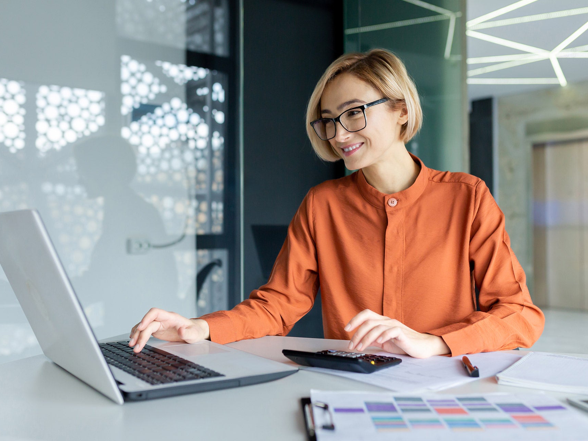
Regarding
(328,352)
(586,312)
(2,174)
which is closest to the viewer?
(328,352)

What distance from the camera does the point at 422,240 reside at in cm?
154

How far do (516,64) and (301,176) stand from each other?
4.36m

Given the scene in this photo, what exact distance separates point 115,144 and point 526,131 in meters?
6.86

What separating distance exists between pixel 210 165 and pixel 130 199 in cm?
57

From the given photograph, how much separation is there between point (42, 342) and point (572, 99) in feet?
26.1

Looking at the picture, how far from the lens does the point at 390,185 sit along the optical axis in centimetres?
167

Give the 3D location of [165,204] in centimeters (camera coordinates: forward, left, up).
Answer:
(315, 72, 9)

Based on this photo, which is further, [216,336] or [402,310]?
[402,310]

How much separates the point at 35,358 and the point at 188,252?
2.09 meters

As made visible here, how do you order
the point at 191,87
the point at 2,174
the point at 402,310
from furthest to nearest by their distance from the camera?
the point at 191,87
the point at 2,174
the point at 402,310

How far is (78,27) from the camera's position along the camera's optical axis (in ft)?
9.26

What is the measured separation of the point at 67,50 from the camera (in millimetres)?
2772

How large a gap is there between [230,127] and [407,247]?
6.98 ft

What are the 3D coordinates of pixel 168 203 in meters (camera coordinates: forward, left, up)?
(3.16, 0.71, 0.10)

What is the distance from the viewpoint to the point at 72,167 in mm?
2755

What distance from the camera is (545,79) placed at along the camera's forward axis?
744cm

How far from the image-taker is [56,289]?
2.50 ft

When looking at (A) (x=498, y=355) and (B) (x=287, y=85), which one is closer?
(A) (x=498, y=355)

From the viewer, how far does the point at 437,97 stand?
346 centimetres

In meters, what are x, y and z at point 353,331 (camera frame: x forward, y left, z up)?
(1.50, -0.16, -0.30)

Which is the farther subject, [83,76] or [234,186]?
[234,186]

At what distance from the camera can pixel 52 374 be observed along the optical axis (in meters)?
1.03
